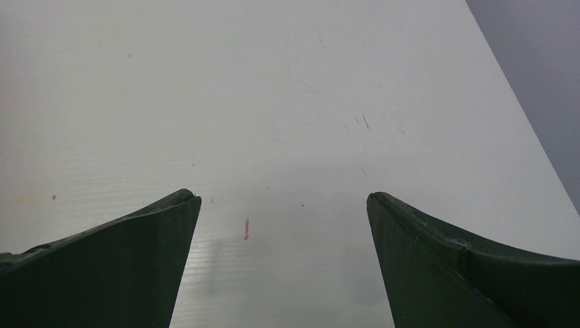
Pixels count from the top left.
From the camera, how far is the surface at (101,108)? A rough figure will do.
23 cm
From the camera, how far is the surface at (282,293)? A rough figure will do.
20 cm
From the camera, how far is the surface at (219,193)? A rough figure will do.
22 cm
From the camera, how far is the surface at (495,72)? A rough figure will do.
33 cm
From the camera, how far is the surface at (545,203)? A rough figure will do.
26 cm
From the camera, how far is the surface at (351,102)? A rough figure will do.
27 cm
